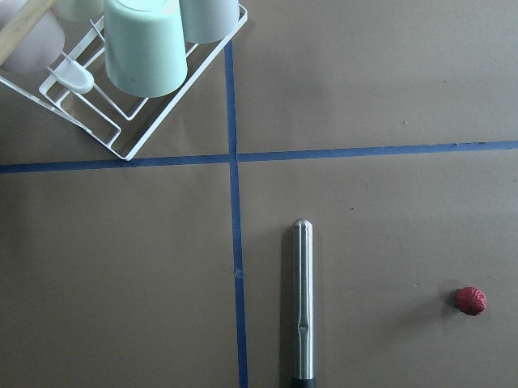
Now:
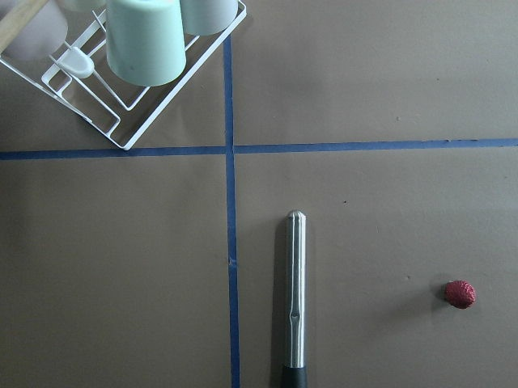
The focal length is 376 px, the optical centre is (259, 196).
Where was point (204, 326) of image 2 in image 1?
[211, 339]
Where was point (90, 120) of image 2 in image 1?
[90, 131]
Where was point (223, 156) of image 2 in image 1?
[227, 164]
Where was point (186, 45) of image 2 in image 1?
[187, 52]
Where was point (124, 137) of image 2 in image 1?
[125, 147]
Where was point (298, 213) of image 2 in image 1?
[304, 222]
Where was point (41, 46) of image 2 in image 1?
[38, 58]
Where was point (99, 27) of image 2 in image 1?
[97, 35]
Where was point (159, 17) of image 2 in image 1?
[159, 28]
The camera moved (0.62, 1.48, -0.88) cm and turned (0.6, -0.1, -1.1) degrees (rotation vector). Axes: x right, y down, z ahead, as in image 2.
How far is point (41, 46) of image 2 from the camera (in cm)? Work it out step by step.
Same point in image 1: (38, 58)
Lens distortion: small
Corrected for the turn = (38, 58) rotated by (-0.6, 0.1, 1.1) degrees = (42, 58)
Shift in y = 58 - 46 = 12 px
Pixels from centre = 58 - 196 = -138 px
Depth = (focal length * move down - pixels from centre * move ahead) / shift = (376 * 1.48 - (-138) * (-0.88)) / 12 = (556.48 - 121.44) / 12 = 435.04 / 12 = 36.3 cm
